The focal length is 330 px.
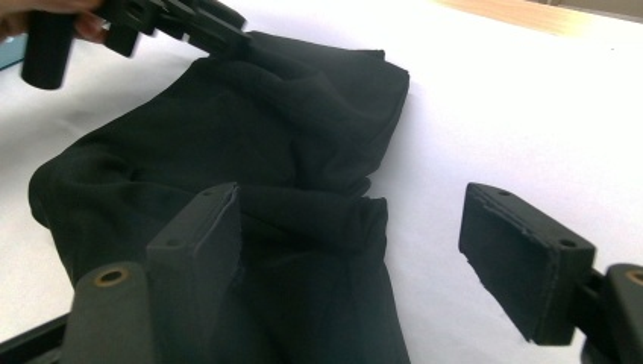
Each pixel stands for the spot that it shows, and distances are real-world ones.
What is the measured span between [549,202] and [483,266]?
0.385ft

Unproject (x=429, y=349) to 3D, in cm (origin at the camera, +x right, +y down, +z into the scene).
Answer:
(4.5, 7.0, 13.7)

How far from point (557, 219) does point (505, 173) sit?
0.04 meters

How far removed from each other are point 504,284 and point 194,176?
0.16 metres

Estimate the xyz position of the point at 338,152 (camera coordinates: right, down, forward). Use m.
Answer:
(0.010, -0.017, 0.189)

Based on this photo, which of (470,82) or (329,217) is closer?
(329,217)

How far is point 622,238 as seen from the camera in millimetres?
159

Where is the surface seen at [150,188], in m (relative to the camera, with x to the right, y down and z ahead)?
(-0.087, 0.004, 0.167)

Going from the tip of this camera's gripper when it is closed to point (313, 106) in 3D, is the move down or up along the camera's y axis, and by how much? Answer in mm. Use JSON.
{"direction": "up", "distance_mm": 53}

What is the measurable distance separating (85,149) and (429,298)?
0.666ft

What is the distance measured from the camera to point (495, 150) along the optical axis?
0.20 meters

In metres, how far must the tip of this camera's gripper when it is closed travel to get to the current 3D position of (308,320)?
0.05

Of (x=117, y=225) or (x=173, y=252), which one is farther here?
(x=117, y=225)

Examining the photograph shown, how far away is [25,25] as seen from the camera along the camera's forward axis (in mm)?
212

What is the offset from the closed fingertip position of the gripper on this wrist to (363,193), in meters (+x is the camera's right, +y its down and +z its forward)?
(0.015, 0.000, 0.071)

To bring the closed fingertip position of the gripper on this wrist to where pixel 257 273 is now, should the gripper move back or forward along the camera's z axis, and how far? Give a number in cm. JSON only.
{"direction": "forward", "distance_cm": 2.6}

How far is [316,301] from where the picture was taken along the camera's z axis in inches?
4.91

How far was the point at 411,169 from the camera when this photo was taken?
0.643ft

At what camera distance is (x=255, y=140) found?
0.661 feet

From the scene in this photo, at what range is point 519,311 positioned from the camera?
7.6 centimetres

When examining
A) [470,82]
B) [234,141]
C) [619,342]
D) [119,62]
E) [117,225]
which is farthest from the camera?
[119,62]

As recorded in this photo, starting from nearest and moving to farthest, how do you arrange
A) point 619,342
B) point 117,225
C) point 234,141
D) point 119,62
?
1. point 619,342
2. point 117,225
3. point 234,141
4. point 119,62

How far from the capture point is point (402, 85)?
0.23 metres

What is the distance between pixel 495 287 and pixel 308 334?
0.207ft

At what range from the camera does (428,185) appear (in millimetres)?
188

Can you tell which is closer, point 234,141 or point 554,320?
point 554,320

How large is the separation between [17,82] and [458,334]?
0.39 metres
